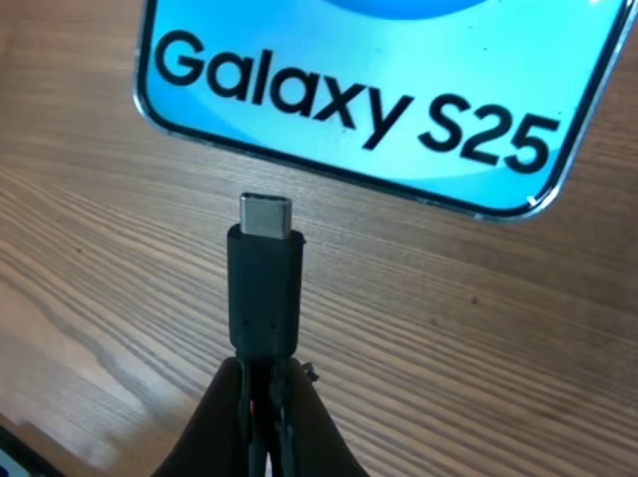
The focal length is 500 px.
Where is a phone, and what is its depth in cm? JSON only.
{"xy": [382, 53], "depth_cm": 7.3}
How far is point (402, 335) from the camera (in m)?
0.318
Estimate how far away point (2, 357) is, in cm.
48.7
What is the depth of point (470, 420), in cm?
29.2
